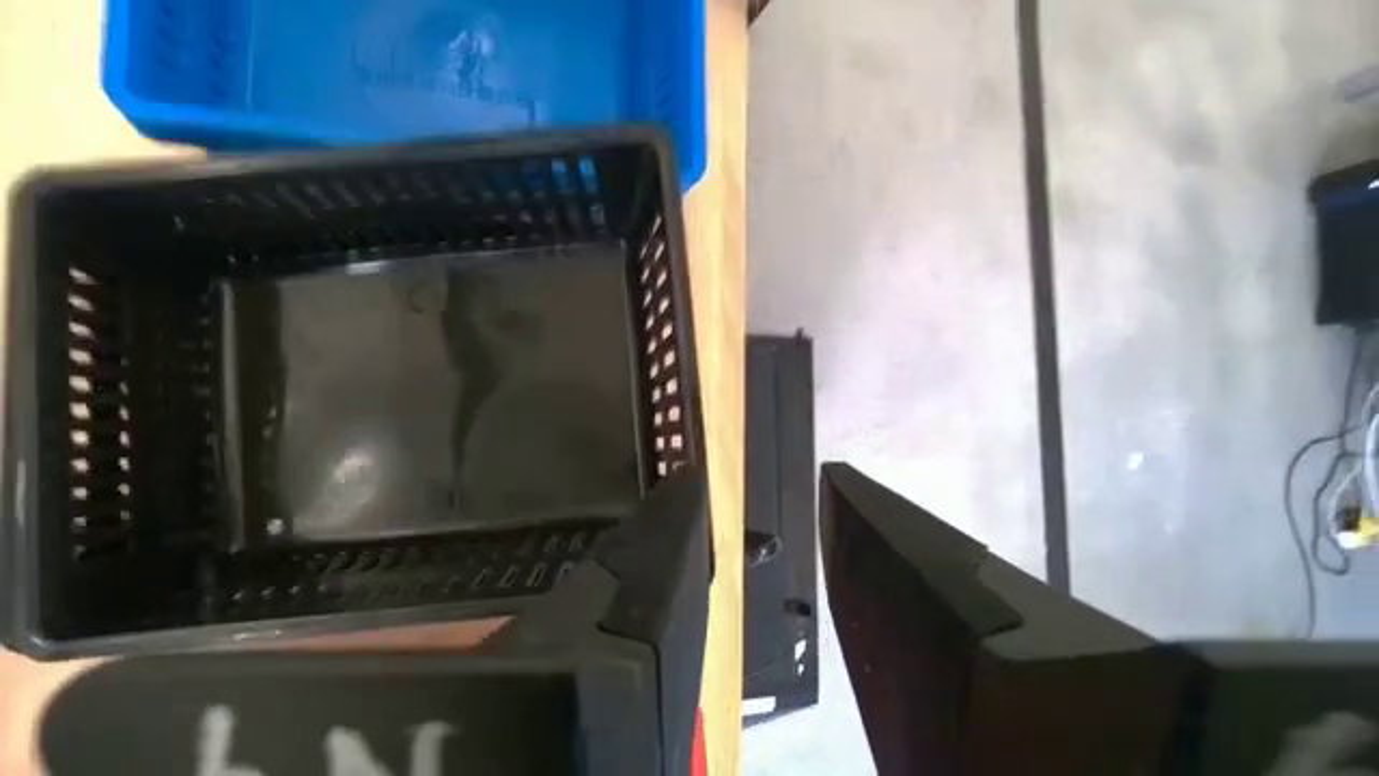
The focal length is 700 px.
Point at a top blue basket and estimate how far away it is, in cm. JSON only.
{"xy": [238, 74], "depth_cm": 20.8}
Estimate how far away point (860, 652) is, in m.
0.086
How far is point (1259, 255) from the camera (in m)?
1.880
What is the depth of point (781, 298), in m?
1.374
